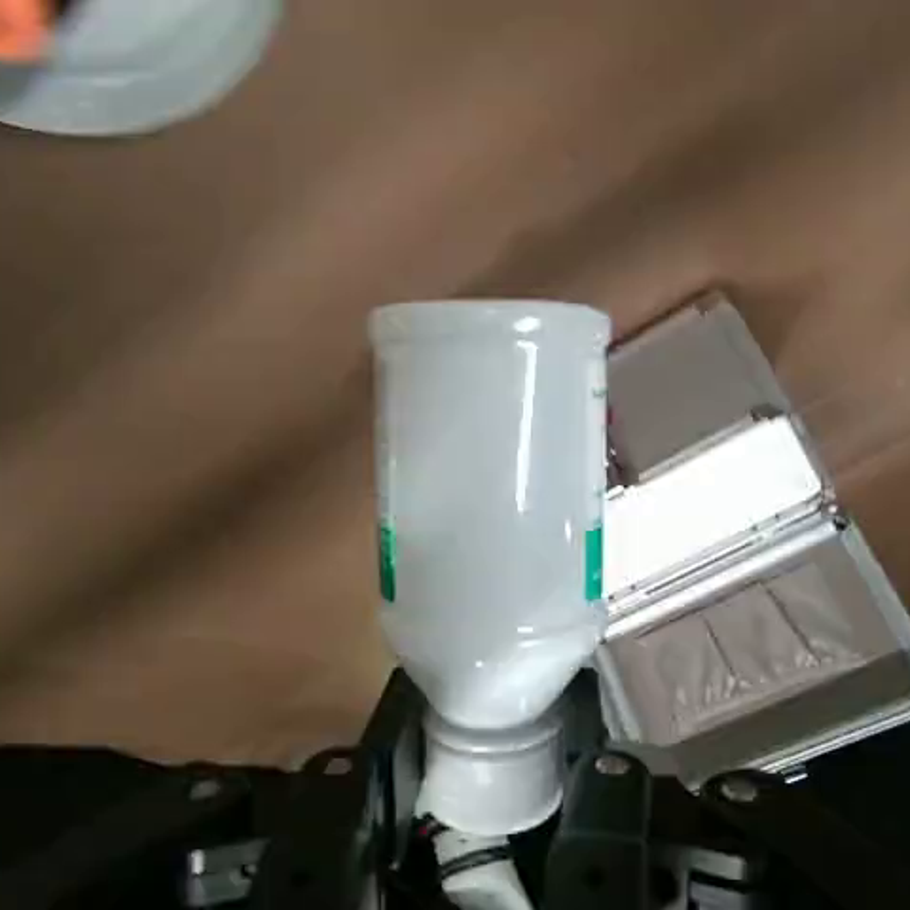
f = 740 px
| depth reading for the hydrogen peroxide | 4.9 inches |
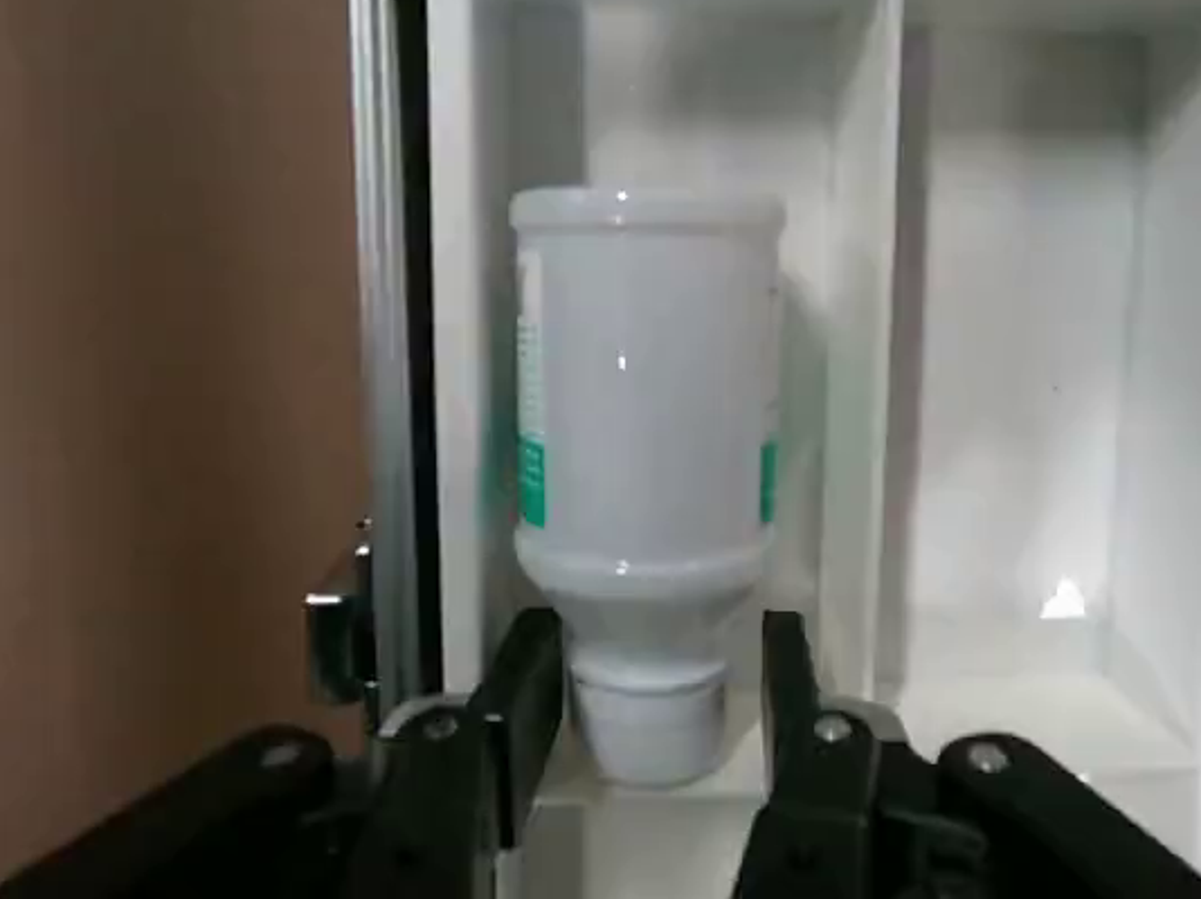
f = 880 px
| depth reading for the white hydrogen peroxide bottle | 4.9 inches |
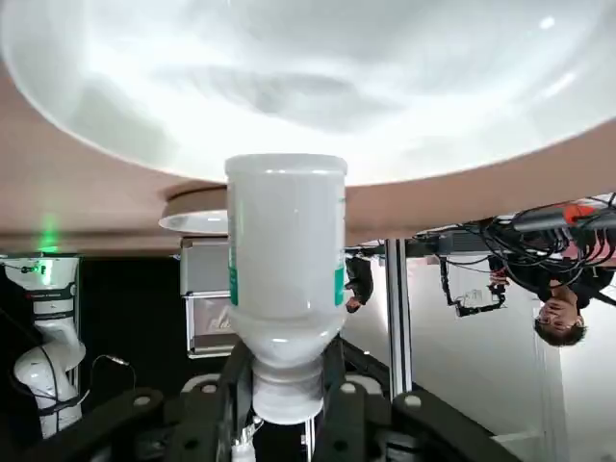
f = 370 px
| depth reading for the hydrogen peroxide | 4.9 inches |
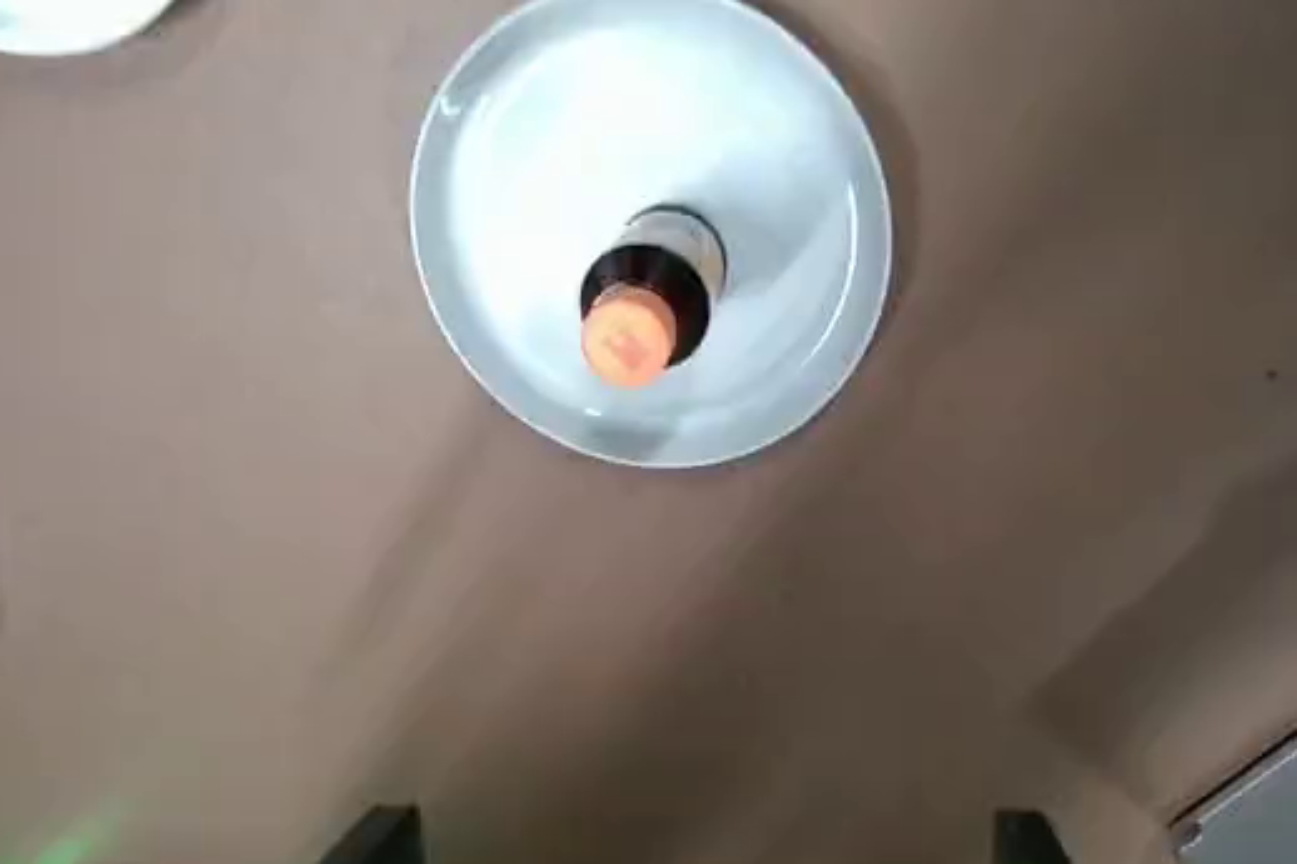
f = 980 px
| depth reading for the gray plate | 14.4 inches |
